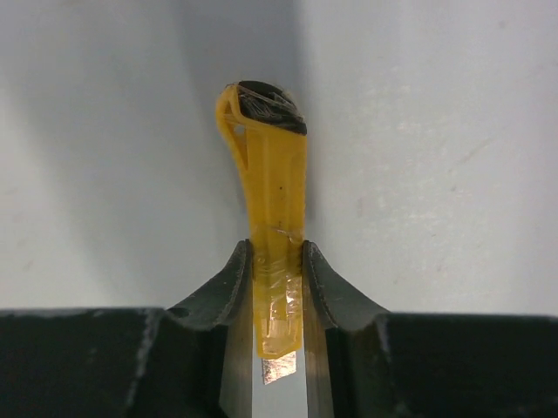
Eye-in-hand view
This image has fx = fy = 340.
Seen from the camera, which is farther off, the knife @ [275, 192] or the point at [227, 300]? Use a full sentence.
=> Of the two, the knife @ [275, 192] and the point at [227, 300], the farther is the knife @ [275, 192].
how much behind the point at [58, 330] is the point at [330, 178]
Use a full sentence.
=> How much farther the point at [330, 178] is than the point at [58, 330] from the camera: 11 centimetres.
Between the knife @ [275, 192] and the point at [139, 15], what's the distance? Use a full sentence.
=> The actual distance between the knife @ [275, 192] and the point at [139, 15] is close to 8 centimetres.
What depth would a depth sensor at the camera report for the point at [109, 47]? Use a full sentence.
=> The depth of the point at [109, 47] is 13 centimetres.
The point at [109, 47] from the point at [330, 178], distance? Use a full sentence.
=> In the real scene, the point at [109, 47] and the point at [330, 178] are separated by 10 centimetres, point to point.
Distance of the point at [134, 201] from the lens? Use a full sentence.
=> Measured from the camera, the point at [134, 201] is 16 centimetres away.
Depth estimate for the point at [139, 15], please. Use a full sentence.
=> From the lens, the point at [139, 15] is about 12 centimetres away.
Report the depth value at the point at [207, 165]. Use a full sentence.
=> The point at [207, 165] appears at a camera distance of 15 centimetres.
